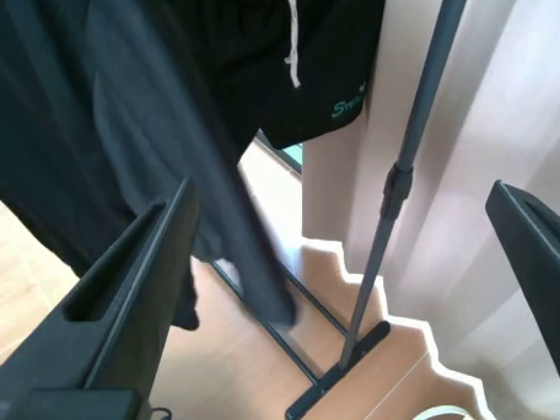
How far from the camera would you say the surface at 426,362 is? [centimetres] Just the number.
111.5
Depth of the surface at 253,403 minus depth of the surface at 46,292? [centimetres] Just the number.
-16.5
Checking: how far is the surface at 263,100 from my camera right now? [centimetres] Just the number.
66.5
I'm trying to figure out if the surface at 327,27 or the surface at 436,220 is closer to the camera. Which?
surface at 327,27
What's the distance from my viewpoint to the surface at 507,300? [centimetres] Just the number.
76.3
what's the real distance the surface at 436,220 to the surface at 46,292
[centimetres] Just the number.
111.9
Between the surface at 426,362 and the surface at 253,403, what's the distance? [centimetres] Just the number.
50.5
